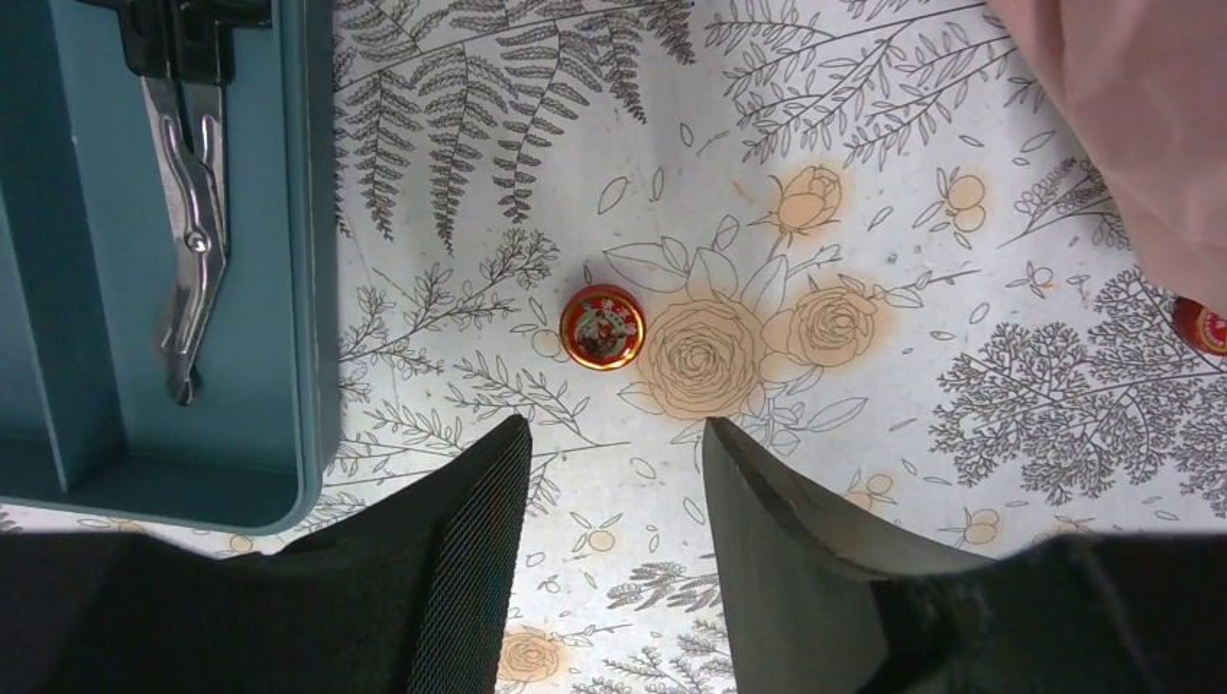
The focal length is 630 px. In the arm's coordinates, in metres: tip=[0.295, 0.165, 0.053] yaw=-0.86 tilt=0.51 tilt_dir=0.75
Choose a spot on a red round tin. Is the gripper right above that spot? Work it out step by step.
Red round tin: pixel (1198, 324)
Spot straight below the gripper: (621, 361)
Gap right in the picture ~ 0.171 m
Gap up in the picture ~ 0.012 m
Picture right, in the arm's axes = (cos(yaw), sin(yaw)) = (cos(-0.86), sin(-0.86)) = (0.652, -0.758)
Picture up, in the arm's axes = (-sin(yaw), cos(yaw)) = (0.758, 0.652)
Move = gap right * picture right + gap up * picture up = 0.171 * (0.652, -0.758) + 0.012 * (0.758, 0.652) = (0.121, -0.122) m
New position = tip + move = (0.295, 0.165) + (0.121, -0.122) = (0.416, 0.043) m
Length of the move = sqrt(0.121**2 + (-0.122)**2) = 0.172 m
Lined up (within 0.02 m)? 0.172 >= 0.02, so no
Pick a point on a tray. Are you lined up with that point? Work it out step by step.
Tray: pixel (210, 463)
Spot straight below the gripper: (621, 361)
Gap right in the picture ~ -0.140 m
Gap up in the picture ~ -0.039 m
Picture right, in the arm's axes = (cos(yaw), sin(yaw)) = (cos(-0.86), sin(-0.86)) = (0.652, -0.758)
Picture up, in the arm's axes = (-sin(yaw), cos(yaw)) = (0.758, 0.652)
Move = gap right * picture right + gap up * picture up = -0.140 * (0.652, -0.758) + (-0.039) * (0.758, 0.652) = (-0.121, 0.081) m
New position = tip + move = (0.295, 0.165) + (-0.121, 0.081) = (0.174, 0.246) m
Length of the move = sqrt((-0.121)**2 + 0.081**2) = 0.146 m
Lined up (within 0.02 m)? 0.146 >= 0.02, so no
